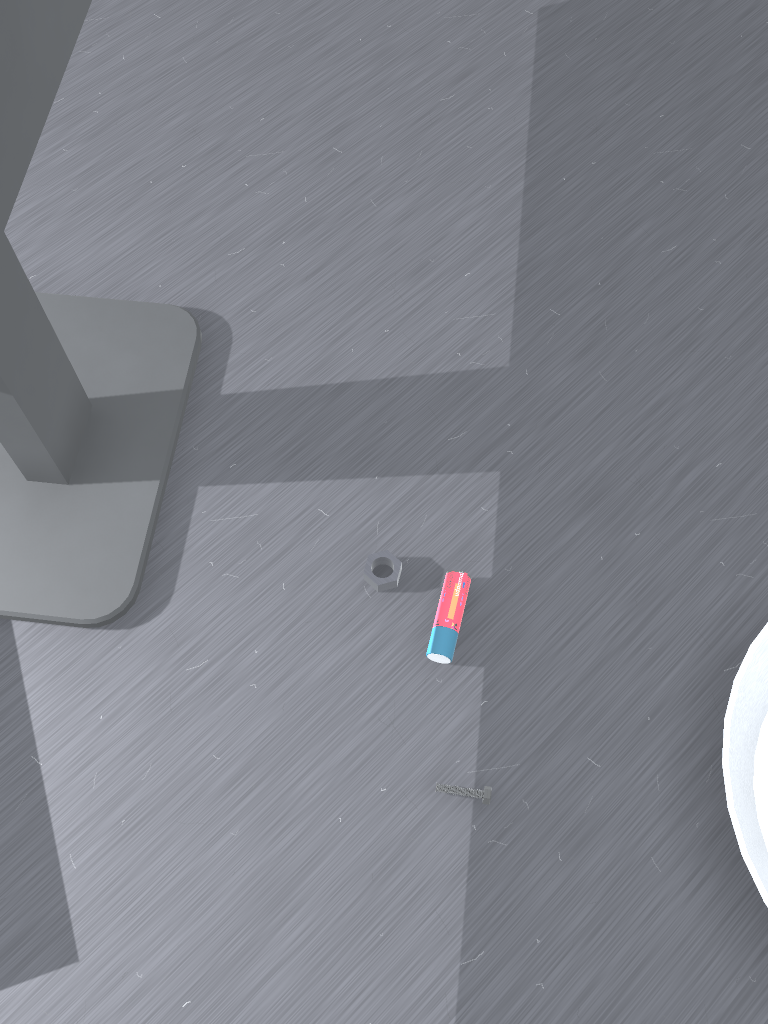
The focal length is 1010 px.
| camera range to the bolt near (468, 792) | 20.0 inches |
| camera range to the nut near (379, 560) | 22.3 inches |
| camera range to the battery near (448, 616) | 21.3 inches |
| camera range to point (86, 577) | 22.0 inches |
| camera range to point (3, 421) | 20.8 inches |
